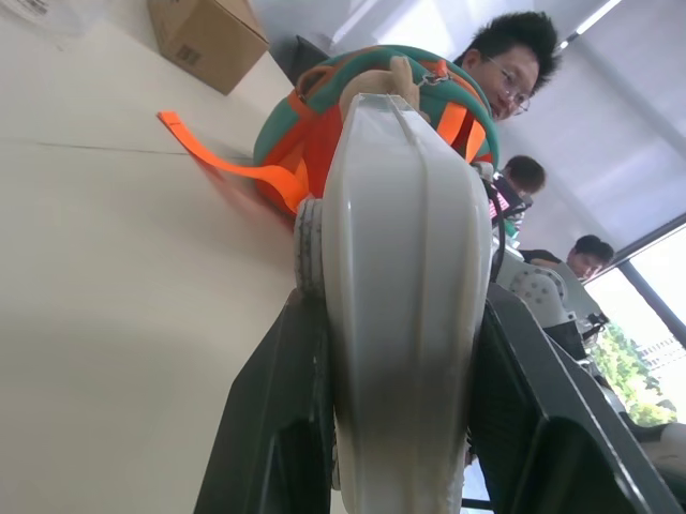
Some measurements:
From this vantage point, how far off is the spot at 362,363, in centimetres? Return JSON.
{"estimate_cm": 6.7}
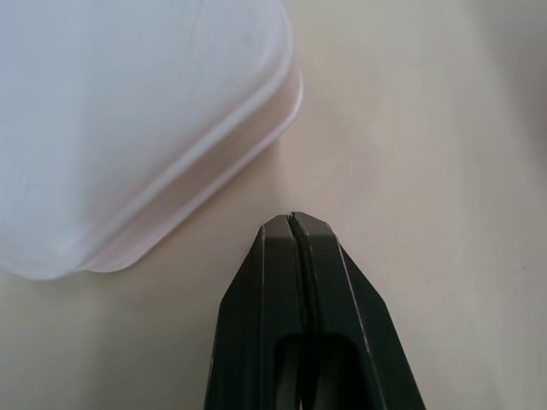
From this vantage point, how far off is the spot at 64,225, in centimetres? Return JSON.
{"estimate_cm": 8.6}
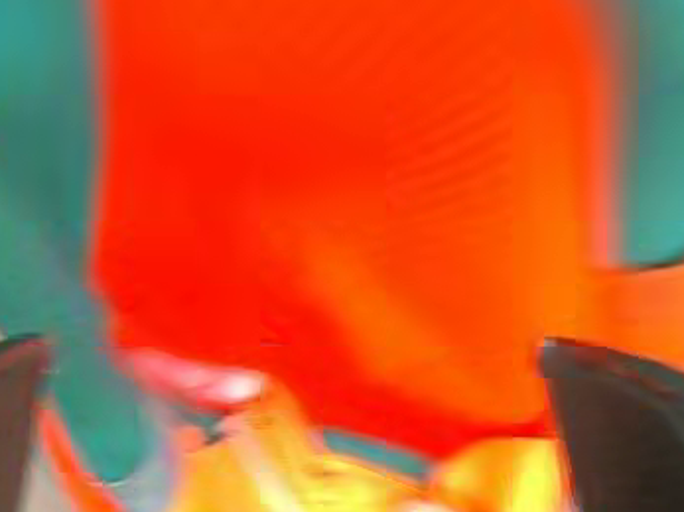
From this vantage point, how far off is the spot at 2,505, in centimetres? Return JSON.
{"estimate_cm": 8.1}
